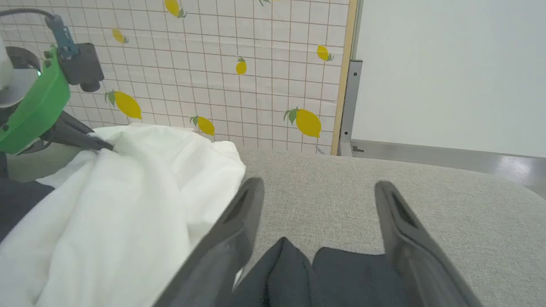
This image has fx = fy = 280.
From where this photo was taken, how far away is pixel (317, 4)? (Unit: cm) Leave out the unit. 72.4
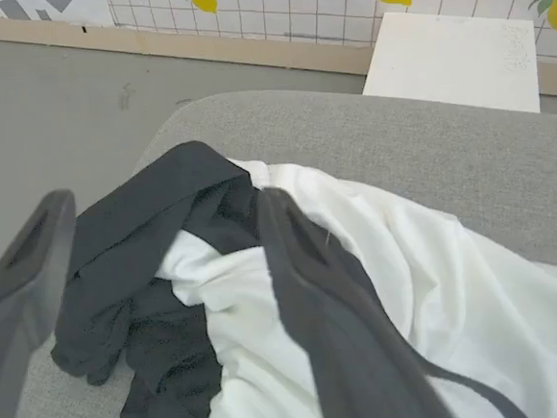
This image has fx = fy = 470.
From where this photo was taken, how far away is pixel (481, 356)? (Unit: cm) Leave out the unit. 25.3
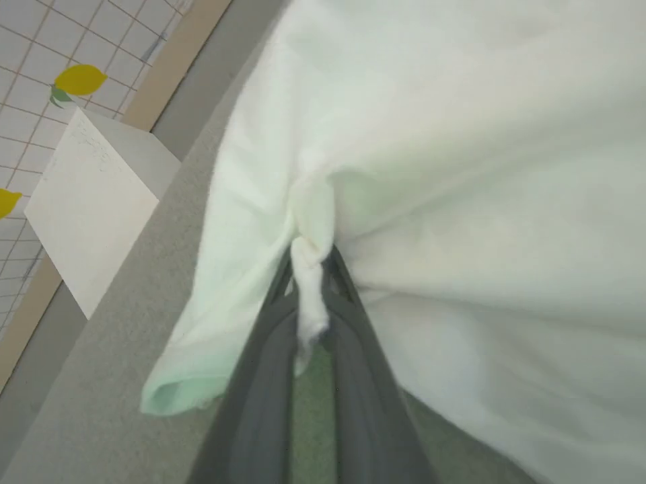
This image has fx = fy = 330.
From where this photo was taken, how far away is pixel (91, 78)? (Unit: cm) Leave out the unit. 47.9
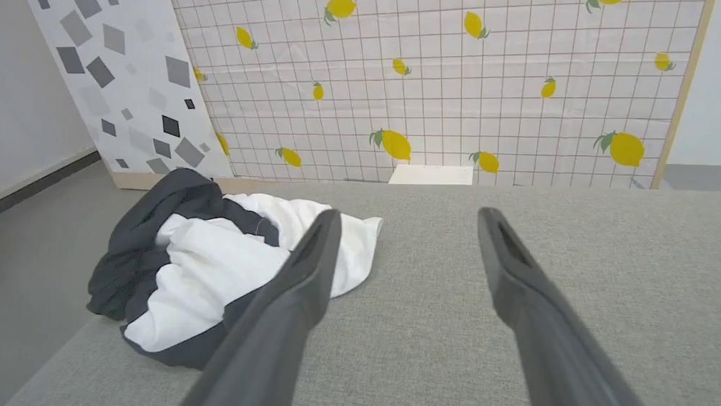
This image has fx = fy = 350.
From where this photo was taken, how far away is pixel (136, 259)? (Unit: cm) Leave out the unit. 32.4
